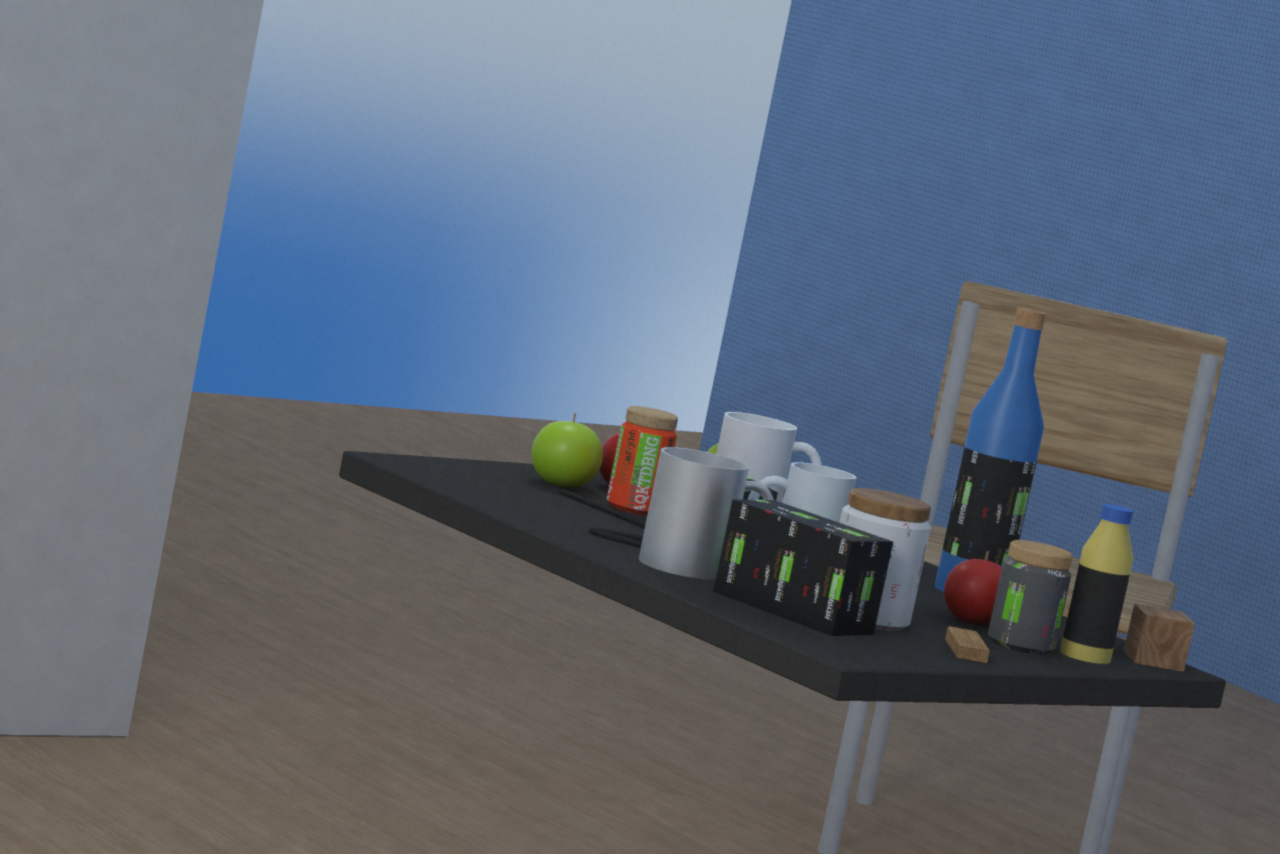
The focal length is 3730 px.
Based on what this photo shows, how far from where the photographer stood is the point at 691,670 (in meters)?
6.697

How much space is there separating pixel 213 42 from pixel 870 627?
2.033 metres

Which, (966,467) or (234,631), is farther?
(234,631)

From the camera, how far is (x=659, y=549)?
3652mm

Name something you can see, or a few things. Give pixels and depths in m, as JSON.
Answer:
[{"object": "bottle", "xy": [1100, 589], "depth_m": 3.617}]

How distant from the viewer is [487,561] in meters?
7.326

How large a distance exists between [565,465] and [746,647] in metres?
0.581

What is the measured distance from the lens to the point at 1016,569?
11.808ft

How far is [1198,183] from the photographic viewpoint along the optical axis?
7.833m

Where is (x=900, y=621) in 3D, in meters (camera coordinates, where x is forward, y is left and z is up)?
(3.576, -0.250, -0.186)

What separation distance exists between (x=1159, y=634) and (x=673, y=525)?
1.608 feet

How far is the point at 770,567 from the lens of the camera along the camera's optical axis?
11.640ft

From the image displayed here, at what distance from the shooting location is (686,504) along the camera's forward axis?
3.638m

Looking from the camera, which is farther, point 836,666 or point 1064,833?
point 1064,833

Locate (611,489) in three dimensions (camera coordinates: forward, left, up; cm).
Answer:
(395.2, 3.0, -6.6)

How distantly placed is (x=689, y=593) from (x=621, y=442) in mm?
411

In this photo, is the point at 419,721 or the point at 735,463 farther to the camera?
the point at 419,721

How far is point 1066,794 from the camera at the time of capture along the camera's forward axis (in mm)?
6313
